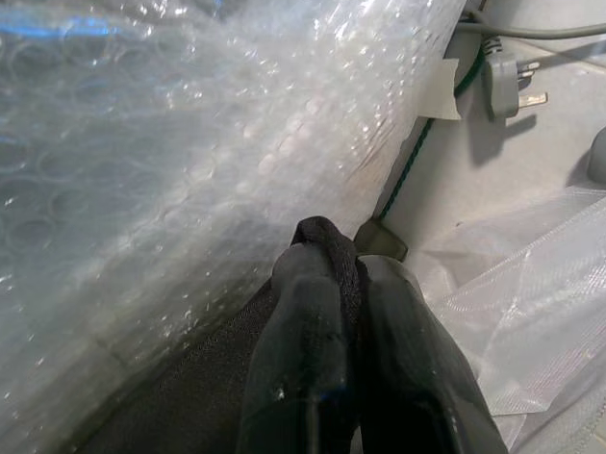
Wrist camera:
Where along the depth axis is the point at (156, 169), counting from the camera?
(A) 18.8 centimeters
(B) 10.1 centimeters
(B)
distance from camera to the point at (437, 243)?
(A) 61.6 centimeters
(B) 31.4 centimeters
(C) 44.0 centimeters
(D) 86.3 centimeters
(C)
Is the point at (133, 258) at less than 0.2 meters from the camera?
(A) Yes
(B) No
(A)
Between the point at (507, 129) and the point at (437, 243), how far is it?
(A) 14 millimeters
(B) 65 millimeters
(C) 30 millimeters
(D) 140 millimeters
(D)
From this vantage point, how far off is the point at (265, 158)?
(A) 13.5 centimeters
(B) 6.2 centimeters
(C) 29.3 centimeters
(A)
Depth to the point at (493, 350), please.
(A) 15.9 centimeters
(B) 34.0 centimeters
(B)
